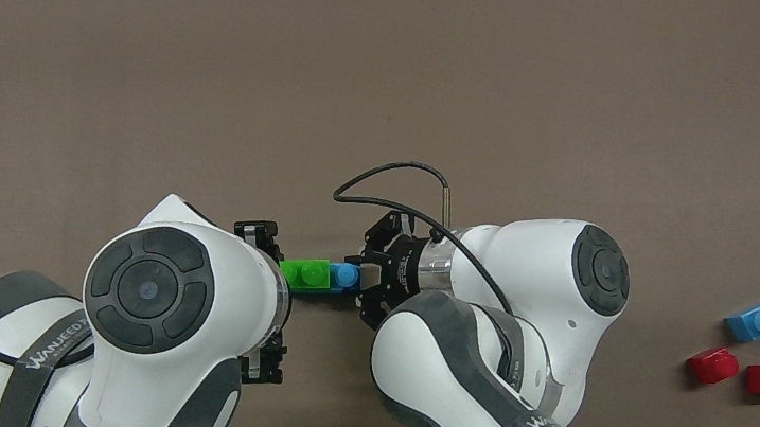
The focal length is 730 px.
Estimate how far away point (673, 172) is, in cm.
87.4
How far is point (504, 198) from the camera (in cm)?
87.1
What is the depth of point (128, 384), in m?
0.395
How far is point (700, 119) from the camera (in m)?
0.881
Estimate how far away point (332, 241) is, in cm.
86.2
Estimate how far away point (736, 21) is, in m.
0.891
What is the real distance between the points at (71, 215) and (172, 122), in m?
0.163
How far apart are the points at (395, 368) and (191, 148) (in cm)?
48.8
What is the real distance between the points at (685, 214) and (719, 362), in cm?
18.4
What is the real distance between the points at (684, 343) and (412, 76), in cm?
45.2
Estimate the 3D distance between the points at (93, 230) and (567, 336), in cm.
58.3
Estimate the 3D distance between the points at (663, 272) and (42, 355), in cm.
68.6
